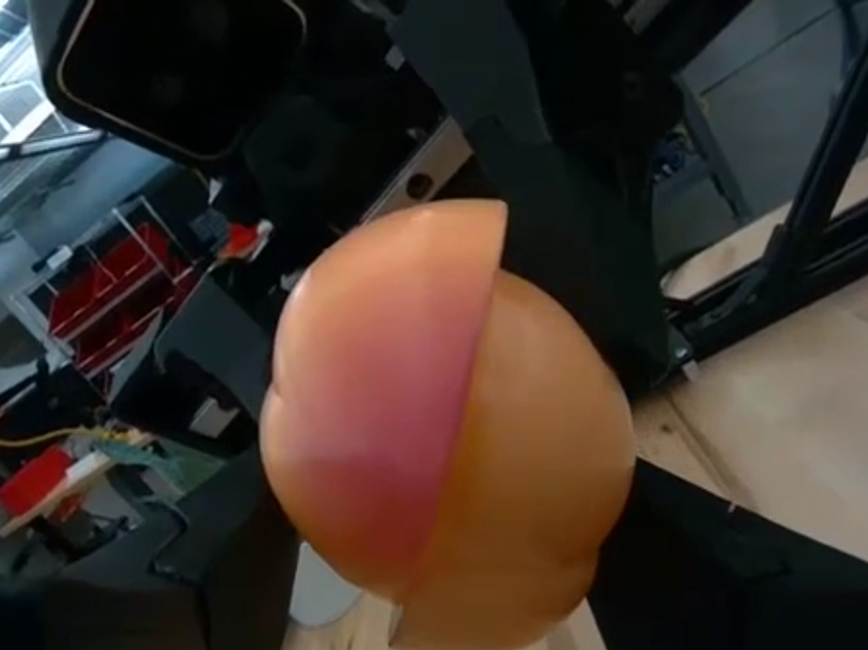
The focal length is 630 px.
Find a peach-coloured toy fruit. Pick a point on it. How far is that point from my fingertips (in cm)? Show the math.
Where the fingertips would meet: at (435, 465), depth ≈ 11.0 cm
Peach-coloured toy fruit: at (447, 420), depth ≈ 7.2 cm
Ahead = object depth - fingertip depth = 7.2 - 11.0 = -3.8 cm
Right of the fingertips ≈ -0.2 cm
Down from the fingertips ≈ -1.2 cm
Straight-line distance = sqrt(ahead^2 + right^2 + down^2) = sqrt((-3.8)^2 + (-0.2)^2 + (-1.2)^2) = 4.0 cm
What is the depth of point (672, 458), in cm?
44.7
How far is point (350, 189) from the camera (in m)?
0.15
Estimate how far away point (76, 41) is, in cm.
13.1
